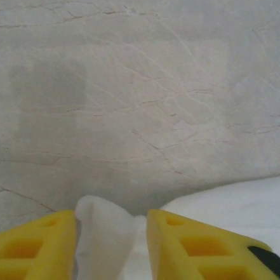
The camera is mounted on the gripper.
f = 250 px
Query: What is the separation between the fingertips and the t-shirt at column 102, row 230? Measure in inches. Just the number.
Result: 0.8
